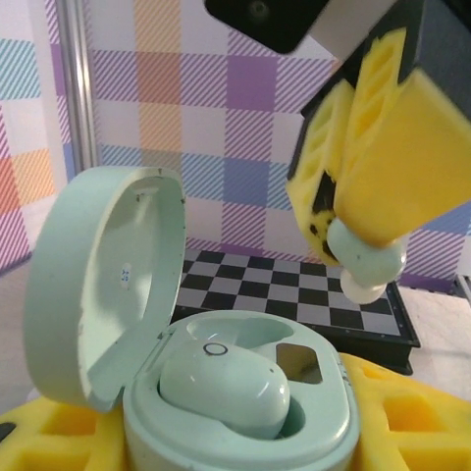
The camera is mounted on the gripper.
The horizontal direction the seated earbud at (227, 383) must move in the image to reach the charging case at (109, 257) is left.
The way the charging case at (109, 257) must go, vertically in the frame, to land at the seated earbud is down.
